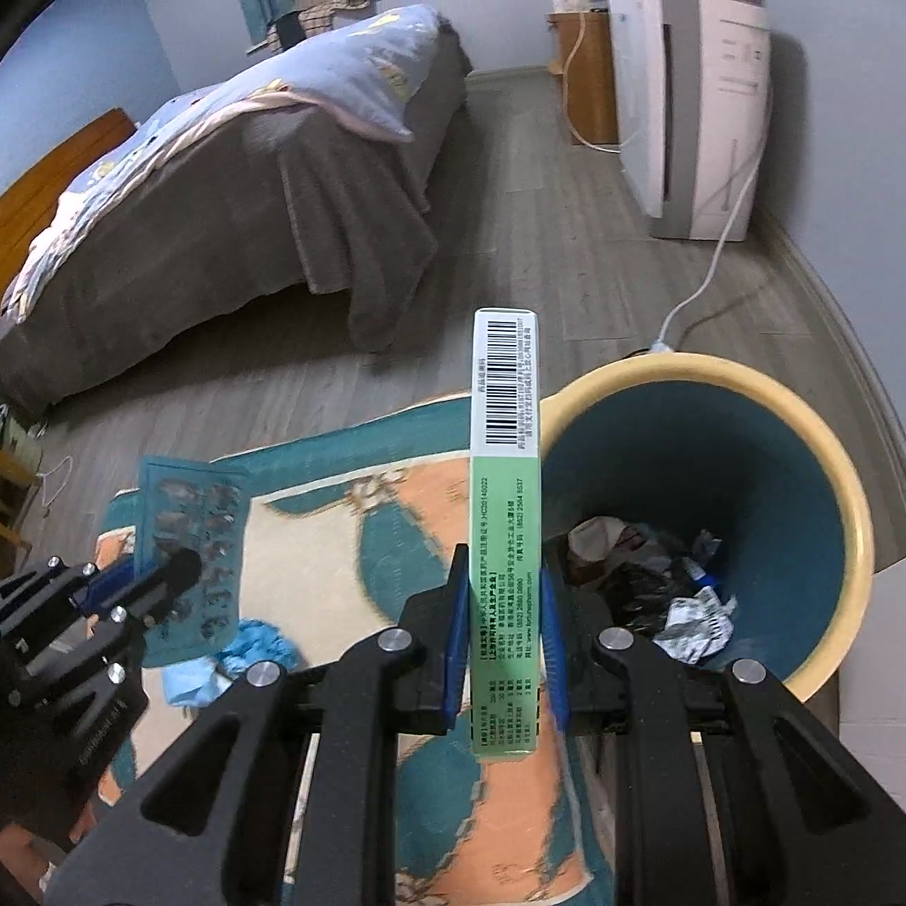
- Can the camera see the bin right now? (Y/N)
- Y
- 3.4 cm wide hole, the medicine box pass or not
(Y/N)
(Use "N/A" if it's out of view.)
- Y
